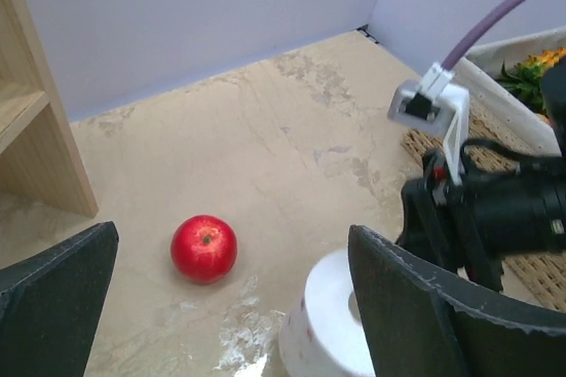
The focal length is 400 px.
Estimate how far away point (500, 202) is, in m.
0.252
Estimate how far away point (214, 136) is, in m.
0.641
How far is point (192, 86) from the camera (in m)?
0.715
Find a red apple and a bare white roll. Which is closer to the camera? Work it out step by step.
Red apple: pixel (203, 242), depth: about 43.9 cm
Bare white roll: pixel (323, 345), depth: about 28.9 cm
Compare the depths: 28.9 < 43.9
Closer to the camera: bare white roll
